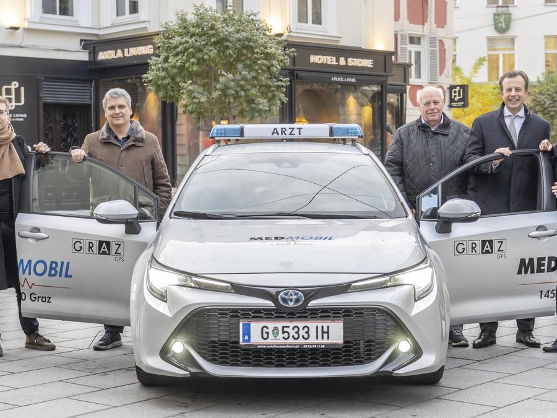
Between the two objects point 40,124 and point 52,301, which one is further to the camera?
point 40,124

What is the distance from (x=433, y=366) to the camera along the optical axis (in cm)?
546

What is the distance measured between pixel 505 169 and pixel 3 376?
3917 mm

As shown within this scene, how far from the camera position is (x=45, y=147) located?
737 cm

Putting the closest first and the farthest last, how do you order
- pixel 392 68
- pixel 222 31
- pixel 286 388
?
pixel 286 388 < pixel 222 31 < pixel 392 68

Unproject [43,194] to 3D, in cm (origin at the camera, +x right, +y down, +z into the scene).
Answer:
(-188, -12, 801)

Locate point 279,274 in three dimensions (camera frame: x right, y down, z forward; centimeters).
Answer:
(0, 34, 529)

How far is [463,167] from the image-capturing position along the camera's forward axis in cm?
703

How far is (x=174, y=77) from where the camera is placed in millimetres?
20426

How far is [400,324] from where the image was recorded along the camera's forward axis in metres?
5.35

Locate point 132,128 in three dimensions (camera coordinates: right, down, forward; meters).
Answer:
(-1.17, -0.64, 8.01)

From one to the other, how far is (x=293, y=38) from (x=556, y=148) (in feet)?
64.4

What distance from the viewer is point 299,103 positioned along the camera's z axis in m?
26.6

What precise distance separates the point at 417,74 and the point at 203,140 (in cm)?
1234

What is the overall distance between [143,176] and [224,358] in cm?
289

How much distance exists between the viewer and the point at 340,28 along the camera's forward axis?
28.4 metres

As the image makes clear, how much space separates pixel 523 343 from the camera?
299 inches

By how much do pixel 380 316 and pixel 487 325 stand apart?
2.41 metres

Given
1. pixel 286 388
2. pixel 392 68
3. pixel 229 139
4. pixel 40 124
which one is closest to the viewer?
pixel 286 388

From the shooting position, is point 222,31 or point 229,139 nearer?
point 229,139

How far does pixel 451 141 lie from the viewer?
7.98 m

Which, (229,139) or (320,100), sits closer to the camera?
(229,139)

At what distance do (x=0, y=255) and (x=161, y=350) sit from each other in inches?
88.9
